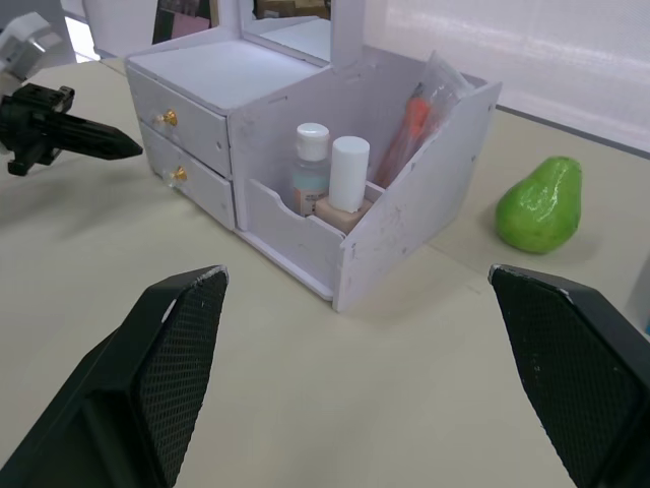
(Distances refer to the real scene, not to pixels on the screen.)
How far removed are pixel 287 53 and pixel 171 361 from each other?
1.209 feet

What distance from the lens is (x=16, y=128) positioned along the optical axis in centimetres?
32.2

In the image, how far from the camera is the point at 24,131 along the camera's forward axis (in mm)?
326

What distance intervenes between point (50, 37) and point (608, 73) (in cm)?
71.0

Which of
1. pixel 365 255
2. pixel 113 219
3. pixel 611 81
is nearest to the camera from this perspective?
pixel 365 255

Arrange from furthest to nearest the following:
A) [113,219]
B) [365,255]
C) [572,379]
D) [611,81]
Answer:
[611,81], [113,219], [365,255], [572,379]

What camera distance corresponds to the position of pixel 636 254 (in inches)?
14.75

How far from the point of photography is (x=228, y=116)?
0.285m

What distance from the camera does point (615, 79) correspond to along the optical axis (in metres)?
0.595

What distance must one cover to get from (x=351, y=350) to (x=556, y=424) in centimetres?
20.9

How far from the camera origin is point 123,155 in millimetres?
372

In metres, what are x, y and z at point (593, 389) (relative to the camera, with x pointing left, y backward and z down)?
(-0.044, -0.065, 0.025)

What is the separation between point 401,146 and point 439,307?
0.135 meters

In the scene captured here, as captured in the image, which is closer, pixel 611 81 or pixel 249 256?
pixel 249 256

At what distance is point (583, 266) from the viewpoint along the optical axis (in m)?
0.358

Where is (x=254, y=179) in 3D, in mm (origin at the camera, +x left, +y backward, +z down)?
(57, -321, -48)

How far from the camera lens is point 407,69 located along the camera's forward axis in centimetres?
34.1

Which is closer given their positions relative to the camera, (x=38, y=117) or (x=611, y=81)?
(x=38, y=117)

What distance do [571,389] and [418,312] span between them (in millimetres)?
241

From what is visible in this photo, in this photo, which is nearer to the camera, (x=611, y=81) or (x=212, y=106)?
(x=212, y=106)

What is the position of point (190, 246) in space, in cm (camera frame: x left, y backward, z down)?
(11.9, -35.1, 0.6)

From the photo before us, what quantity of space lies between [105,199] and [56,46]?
14.0 centimetres

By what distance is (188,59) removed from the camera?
372 mm
